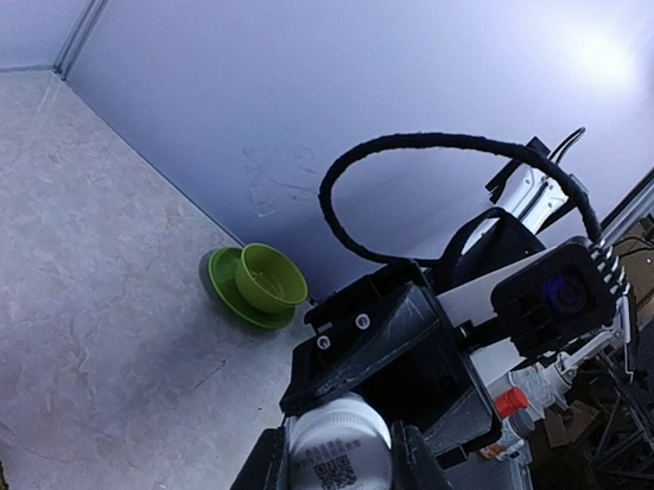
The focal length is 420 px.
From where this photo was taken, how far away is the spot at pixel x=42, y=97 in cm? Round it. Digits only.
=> 57
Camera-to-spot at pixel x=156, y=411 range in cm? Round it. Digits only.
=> 36
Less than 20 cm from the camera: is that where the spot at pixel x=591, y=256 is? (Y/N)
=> Y
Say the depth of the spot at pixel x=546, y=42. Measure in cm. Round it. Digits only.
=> 57
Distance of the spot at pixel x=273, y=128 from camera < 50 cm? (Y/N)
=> N
